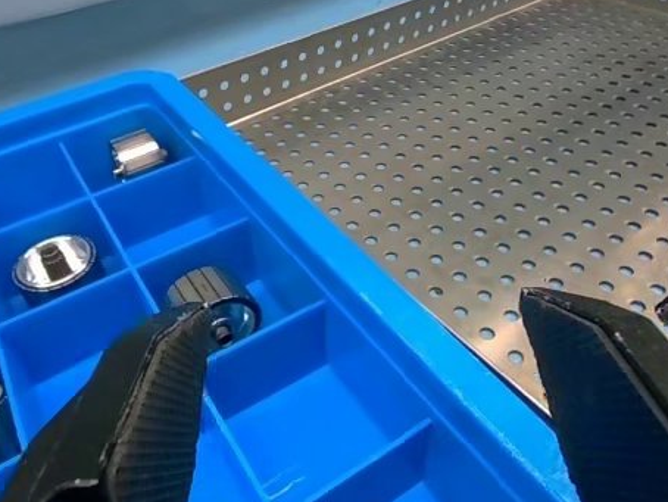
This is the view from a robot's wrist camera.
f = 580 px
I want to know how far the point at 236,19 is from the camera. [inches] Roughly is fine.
It's about 20 in away.
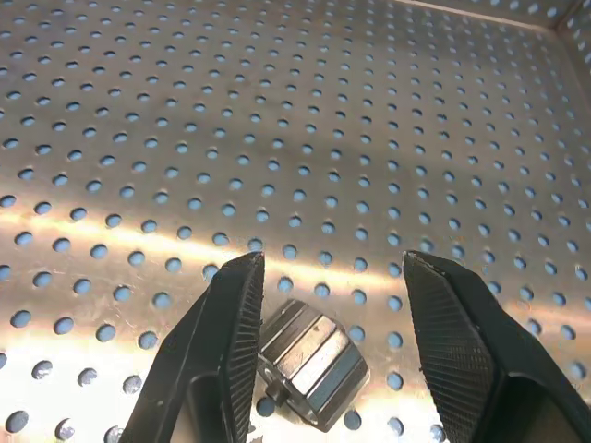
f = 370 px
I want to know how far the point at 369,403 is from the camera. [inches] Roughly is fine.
It's about 6 in away.
